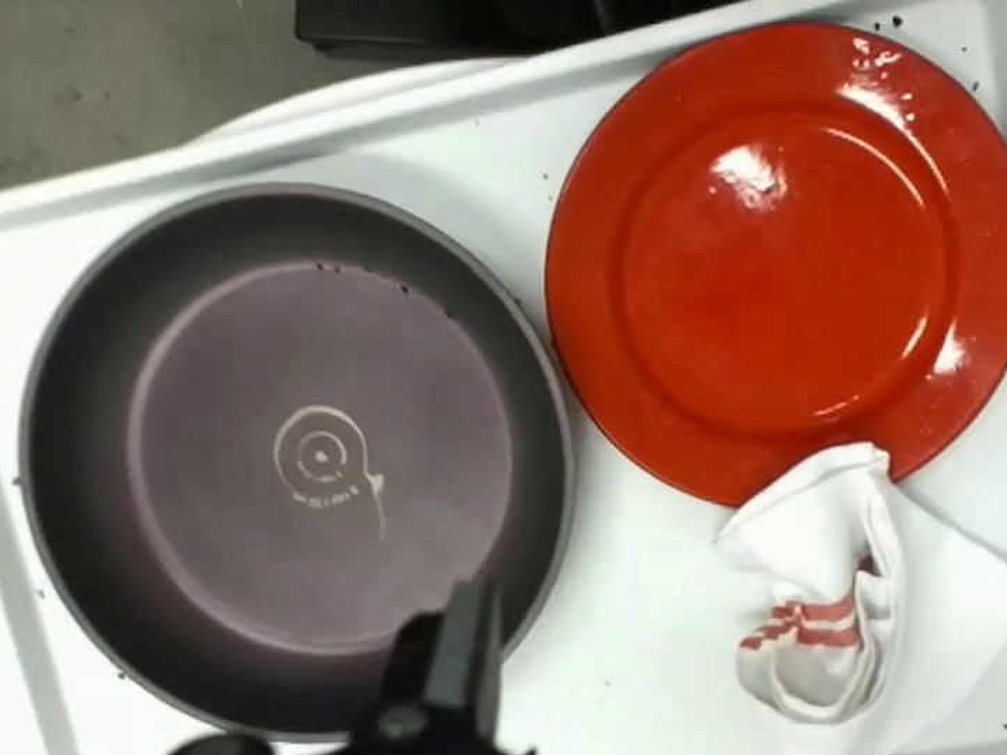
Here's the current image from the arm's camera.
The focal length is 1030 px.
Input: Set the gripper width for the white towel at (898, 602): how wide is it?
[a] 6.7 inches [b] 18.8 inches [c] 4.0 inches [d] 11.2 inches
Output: a
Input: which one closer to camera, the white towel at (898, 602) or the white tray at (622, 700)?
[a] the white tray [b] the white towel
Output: b
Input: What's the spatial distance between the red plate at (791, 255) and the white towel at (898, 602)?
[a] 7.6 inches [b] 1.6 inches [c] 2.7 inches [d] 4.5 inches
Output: a
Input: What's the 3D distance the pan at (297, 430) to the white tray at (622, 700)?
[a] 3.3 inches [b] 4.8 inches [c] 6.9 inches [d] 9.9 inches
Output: d
